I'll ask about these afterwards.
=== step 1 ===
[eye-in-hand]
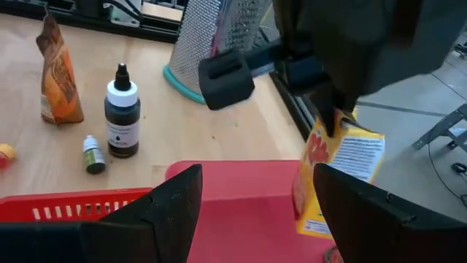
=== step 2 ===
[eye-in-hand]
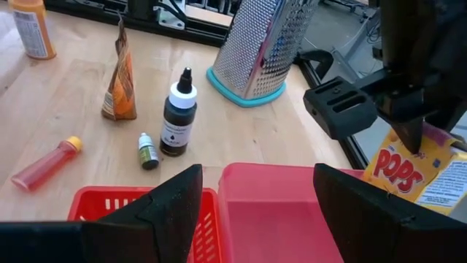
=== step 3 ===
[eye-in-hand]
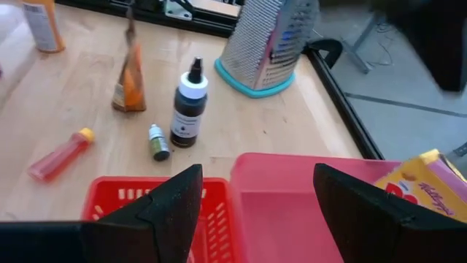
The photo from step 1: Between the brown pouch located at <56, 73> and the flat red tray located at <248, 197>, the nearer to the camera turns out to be the brown pouch.
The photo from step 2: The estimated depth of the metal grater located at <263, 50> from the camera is 35.1 cm.
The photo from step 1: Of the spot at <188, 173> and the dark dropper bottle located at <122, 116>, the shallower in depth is the spot at <188, 173>.
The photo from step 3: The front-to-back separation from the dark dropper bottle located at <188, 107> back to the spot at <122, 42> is 15.4 cm.
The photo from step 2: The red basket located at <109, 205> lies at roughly 19.9 cm from the camera.
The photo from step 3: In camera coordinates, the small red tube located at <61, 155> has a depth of 23.5 cm.
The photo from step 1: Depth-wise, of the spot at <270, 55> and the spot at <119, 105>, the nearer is the spot at <270, 55>.
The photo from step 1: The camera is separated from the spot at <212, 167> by 24.2 cm.
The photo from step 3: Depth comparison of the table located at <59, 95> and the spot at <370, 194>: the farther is the table located at <59, 95>.
